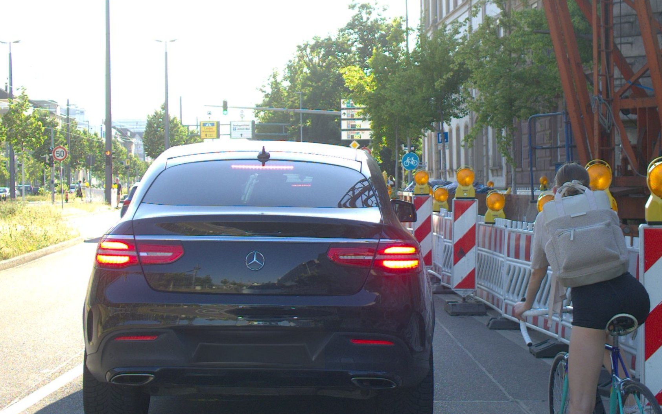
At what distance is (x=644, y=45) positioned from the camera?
17572mm

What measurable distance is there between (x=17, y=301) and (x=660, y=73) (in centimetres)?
790

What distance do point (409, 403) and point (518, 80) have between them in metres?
23.6

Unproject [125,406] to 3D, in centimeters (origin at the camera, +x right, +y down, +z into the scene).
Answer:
(-115, 111, 755)

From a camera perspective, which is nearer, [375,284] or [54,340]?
[375,284]

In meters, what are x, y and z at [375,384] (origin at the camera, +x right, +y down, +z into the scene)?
(0.23, 0.92, 7.02)

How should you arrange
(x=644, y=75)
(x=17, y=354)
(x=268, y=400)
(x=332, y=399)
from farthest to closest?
(x=644, y=75), (x=17, y=354), (x=332, y=399), (x=268, y=400)

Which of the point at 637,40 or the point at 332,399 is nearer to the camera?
the point at 332,399

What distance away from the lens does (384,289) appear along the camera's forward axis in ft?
23.1

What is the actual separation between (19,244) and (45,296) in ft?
30.6

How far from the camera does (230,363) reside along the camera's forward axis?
7.02 metres

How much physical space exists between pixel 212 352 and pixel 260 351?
247 mm

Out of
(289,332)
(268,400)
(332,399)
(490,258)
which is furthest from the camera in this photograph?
(490,258)

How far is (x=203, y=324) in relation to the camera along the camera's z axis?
6.97 metres

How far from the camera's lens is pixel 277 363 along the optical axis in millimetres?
7014

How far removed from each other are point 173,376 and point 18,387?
2.94 meters

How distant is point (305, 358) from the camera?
6971mm

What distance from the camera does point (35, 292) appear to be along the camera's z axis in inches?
684

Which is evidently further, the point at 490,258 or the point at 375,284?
the point at 490,258

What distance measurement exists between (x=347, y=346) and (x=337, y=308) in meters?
0.20

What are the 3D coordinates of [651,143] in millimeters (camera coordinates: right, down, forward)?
(3747, -743, 15751)

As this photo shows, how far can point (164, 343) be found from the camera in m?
7.03

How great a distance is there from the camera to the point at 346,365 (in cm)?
701
